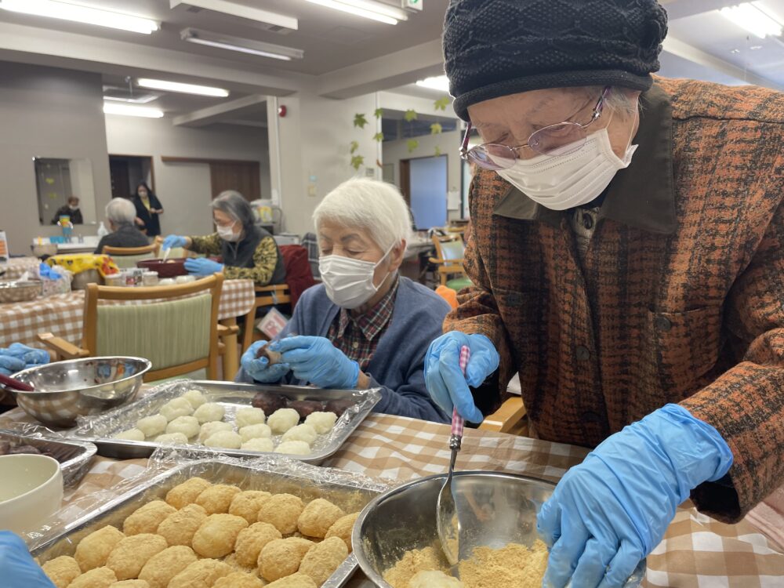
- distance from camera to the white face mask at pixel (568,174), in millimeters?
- Roughly 746 mm.
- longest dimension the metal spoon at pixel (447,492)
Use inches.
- Roughly 8.9 in.
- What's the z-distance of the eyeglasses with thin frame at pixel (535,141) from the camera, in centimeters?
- Roughly 71.9 cm.
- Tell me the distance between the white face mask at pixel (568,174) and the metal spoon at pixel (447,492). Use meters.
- Roughly 0.356 m.
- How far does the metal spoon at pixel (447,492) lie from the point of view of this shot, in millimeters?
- Roughly 697 mm.
